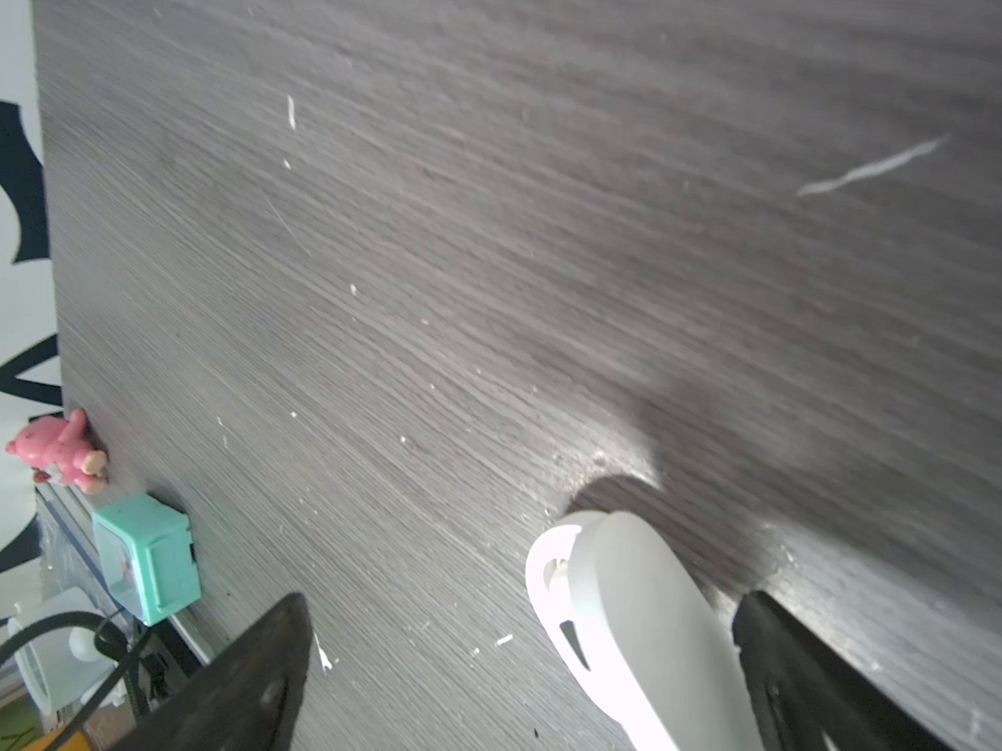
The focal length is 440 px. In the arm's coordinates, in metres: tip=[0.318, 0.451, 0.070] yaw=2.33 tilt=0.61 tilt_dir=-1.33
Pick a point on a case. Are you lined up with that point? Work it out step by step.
Case: at (633, 618)
Spot straight below the gripper: (604, 512)
Offset right in the picture ≈ 0.023 m
Offset up in the picture ≈ 0.003 m
Picture right, in the arm's axes = (cos(yaw), sin(yaw)) = (cos(2.33), sin(2.33)) = (-0.688, 0.725)
Picture up, in the arm's axes = (-sin(yaw), cos(yaw)) = (-0.725, -0.688)
Move = offset right · picture right + offset up · picture up = 0.023 · (-0.688, 0.725) + 0.003 · (-0.725, -0.688) = (-0.018, 0.015) m
Target = tip + move = (0.318, 0.451) + (-0.018, 0.015) = (0.300, 0.466) m
Length of the move = √((-0.018)² + 0.015²) = 0.023 m
Lined up (within 0.02 m)? 0.023 ≥ 0.02, so no
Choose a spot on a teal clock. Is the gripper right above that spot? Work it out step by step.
Teal clock: at (146, 558)
Spot straight below the gripper: (604, 512)
Offset right in the picture ≈ -0.276 m
Offset up in the picture ≈ -0.087 m
Picture right, in the arm's axes = (cos(yaw), sin(yaw)) = (cos(2.33), sin(2.33)) = (-0.688, 0.725)
Picture up, in the arm's axes = (-sin(yaw), cos(yaw)) = (-0.725, -0.688)
Move = offset right · picture right + offset up · picture up = -0.276 · (-0.688, 0.725) + (-0.087) · (-0.725, -0.688) = (0.253, -0.140) m
Target = tip + move = (0.318, 0.451) + (0.253, -0.140) = (0.571, 0.311) m
Length of the move = √(0.253² + (-0.140)²) = 0.289 m
Lined up (within 0.02 m)? 0.289 ≥ 0.02, so no
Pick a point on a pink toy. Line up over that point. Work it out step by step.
Pink toy: at (60, 449)
Spot straight below the gripper: (604, 512)
Offset right in the picture ≈ -0.405 m
Offset up in the picture ≈ -0.046 m (measured in the arm's xy plane; from this camera angle, the point appears above the landing spot)
Picture right, in the arm's axes = (cos(yaw), sin(yaw)) = (cos(2.33), sin(2.33)) = (-0.688, 0.725)
Picture up, in the arm's axes = (-sin(yaw), cos(yaw)) = (-0.725, -0.688)
Move = offset right · picture right + offset up · picture up = -0.405 · (-0.688, 0.725) + (-0.046) · (-0.725, -0.688) = (0.312, -0.262) m
Target = tip + move = (0.318, 0.451) + (0.312, -0.262) = (0.630, 0.189) m
Length of the move = √(0.312² + (-0.262)²) = 0.407 m
Already lined up (within 0.02 m)? 0.407 ≥ 0.02, so no
